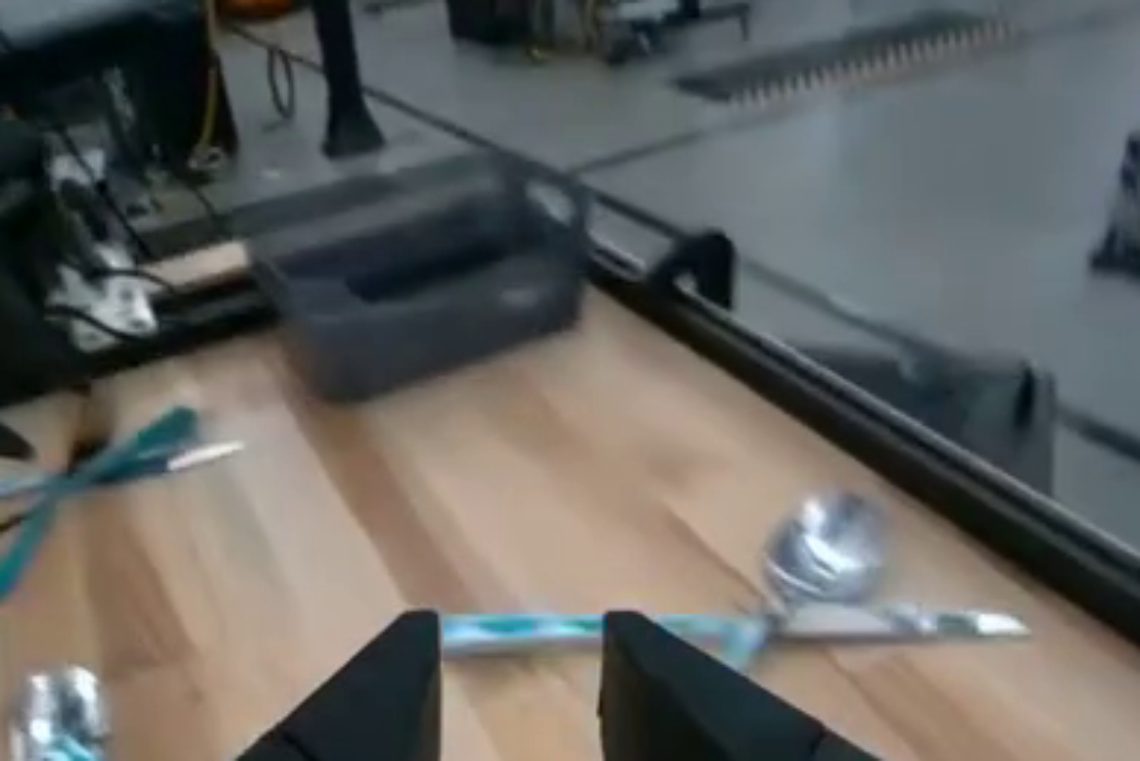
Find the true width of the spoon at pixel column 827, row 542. 4.4 centimeters
